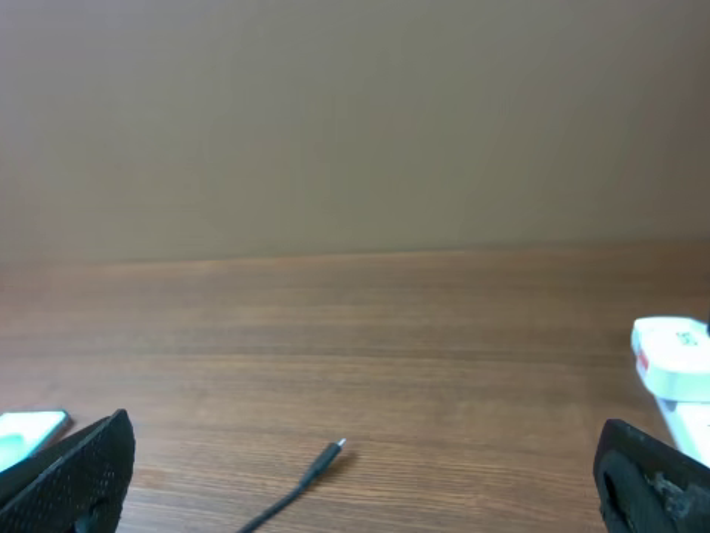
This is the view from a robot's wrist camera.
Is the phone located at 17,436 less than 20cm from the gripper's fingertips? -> nope
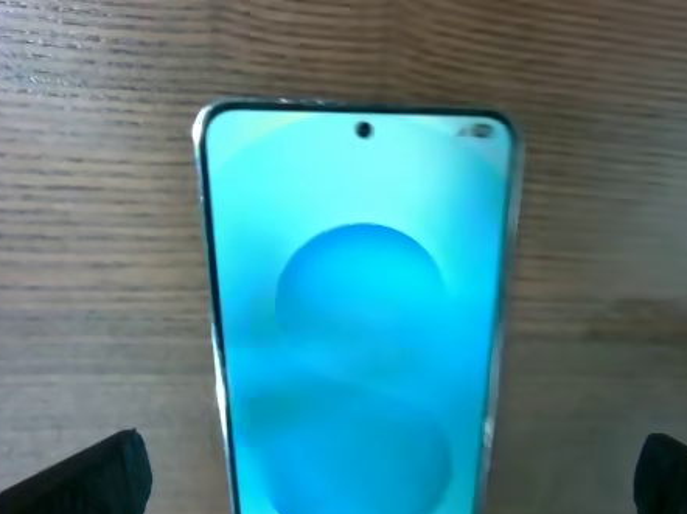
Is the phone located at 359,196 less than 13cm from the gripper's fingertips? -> yep
